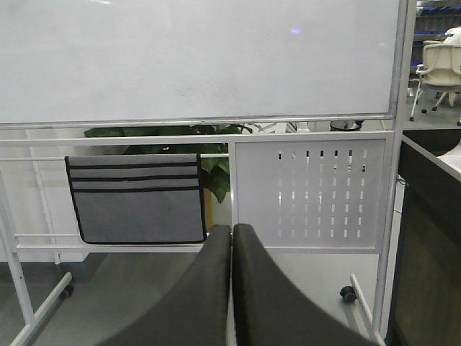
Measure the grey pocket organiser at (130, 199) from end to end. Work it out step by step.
Actual span ~ 39.7 cm
Edges: (73, 201), (202, 197)
Span in pixels = sqrt((202 - 73)**2 + (201 - 197)**2) = 129 px
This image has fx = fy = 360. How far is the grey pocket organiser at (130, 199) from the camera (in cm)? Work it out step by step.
Depth = focal length * actual span / span in pixels = 360 * 39.7 / 129 = 110.8 cm
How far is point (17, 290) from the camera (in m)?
1.231
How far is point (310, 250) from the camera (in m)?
1.102
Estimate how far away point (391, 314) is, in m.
1.169
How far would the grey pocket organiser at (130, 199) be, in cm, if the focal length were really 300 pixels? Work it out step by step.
Depth = focal length * actual span / span in pixels = 300 * 39.7 / 129 = 92.3 cm
